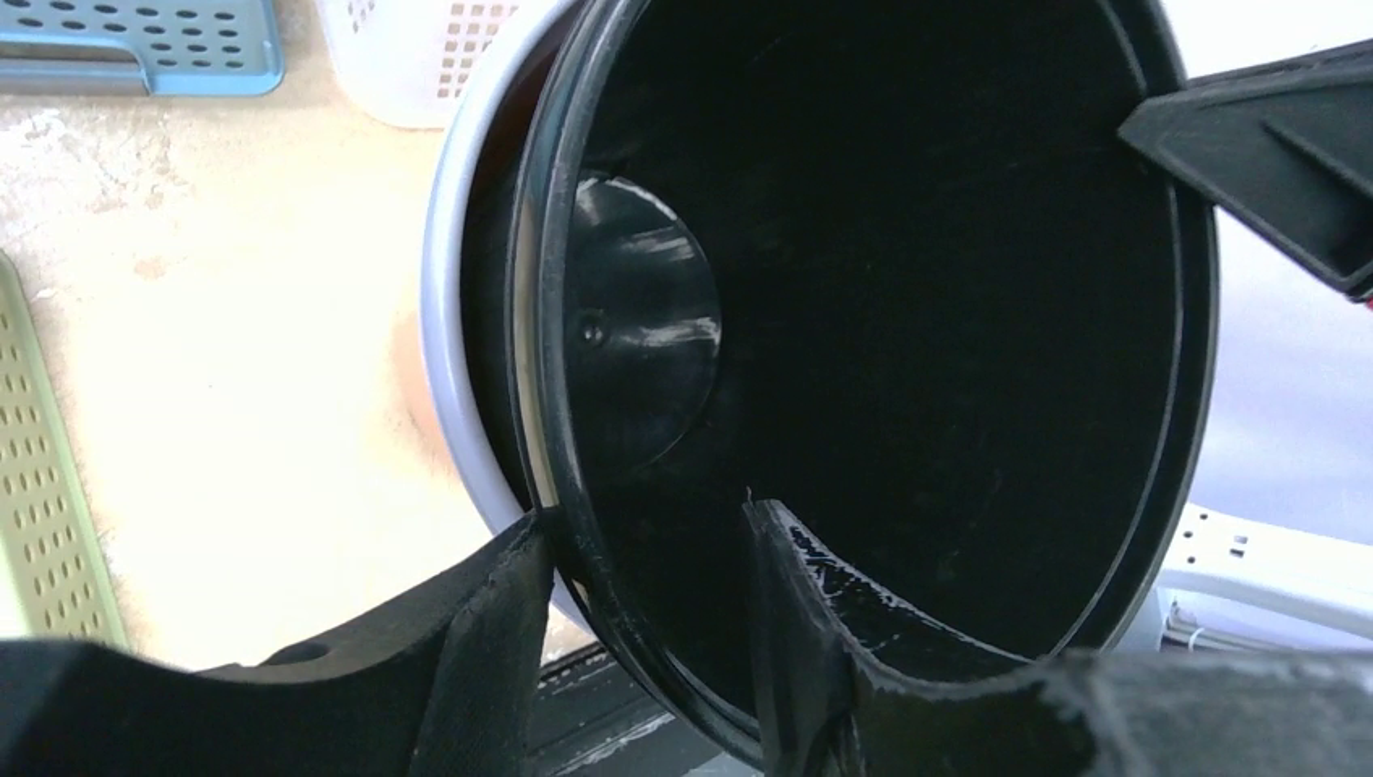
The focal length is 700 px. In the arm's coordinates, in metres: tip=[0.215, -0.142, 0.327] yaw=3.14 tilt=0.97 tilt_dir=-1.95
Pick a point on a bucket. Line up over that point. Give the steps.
Bucket: at (836, 298)
Going straight down, the gripper lands at: (434, 455)
Offset right in the picture: about 0.117 m
Offset up in the picture: about 0.070 m
Picture right, in the arm's axes = (cos(yaw), sin(yaw)) = (cos(3.14), sin(3.14)) = (-1.000, 0.002)
Picture up, in the arm's axes = (-sin(yaw), cos(yaw)) = (-0.002, -1.000)
Move = offset right * picture right + offset up * picture up = 0.117 * (-1.000, 0.002) + 0.070 * (-0.002, -1.000) = (-0.117, -0.070) m
New position = tip + move = (0.215, -0.142) + (-0.117, -0.070) = (0.098, -0.212) m
Distance to move = sqrt((-0.117)^2 + (-0.070)^2) = 0.136 m
Lined up to begin with (within 0.02 m)? 0.136 >= 0.02, so no
